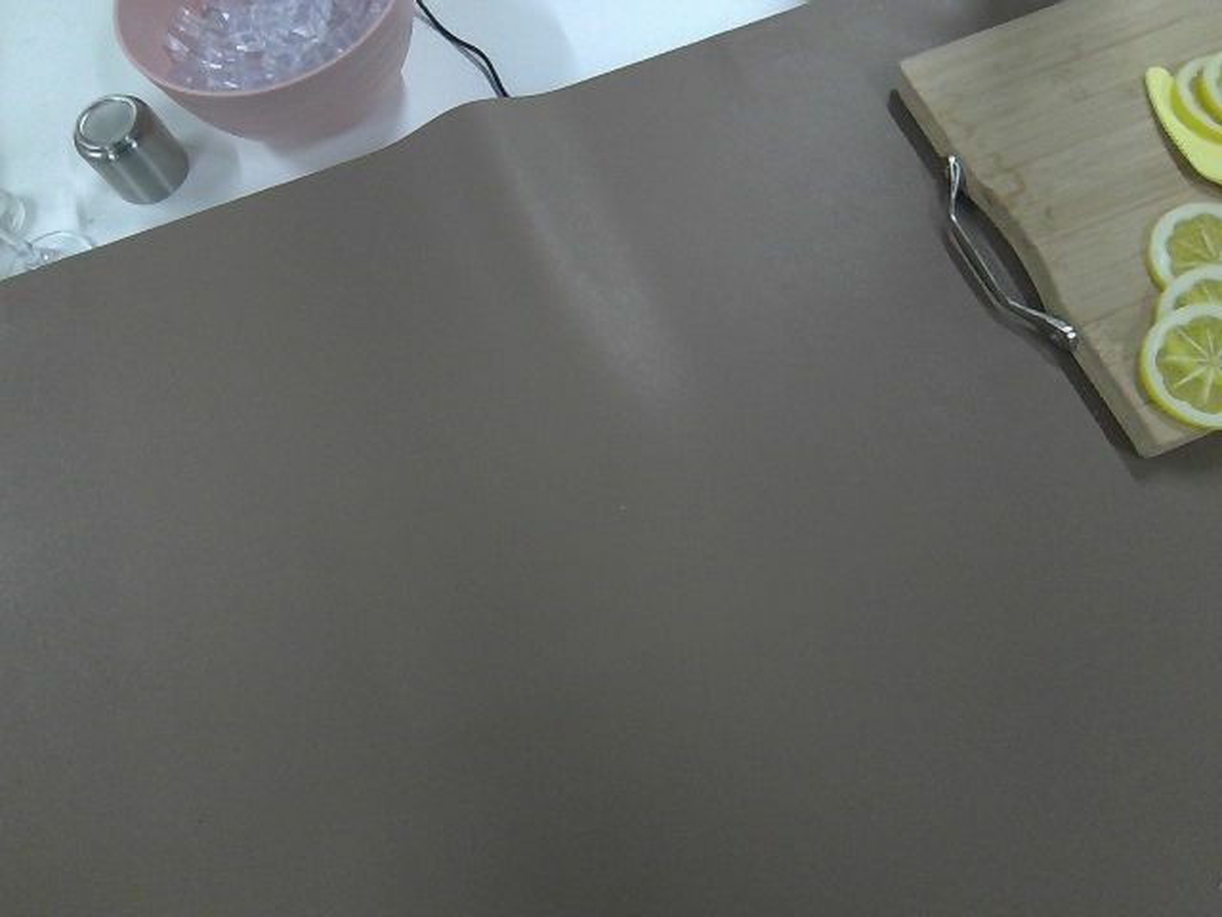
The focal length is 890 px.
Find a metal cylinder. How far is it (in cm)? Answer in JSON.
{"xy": [132, 151], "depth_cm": 60.0}
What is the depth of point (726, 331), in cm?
44.4
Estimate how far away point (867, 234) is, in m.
0.455
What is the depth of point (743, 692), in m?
0.381
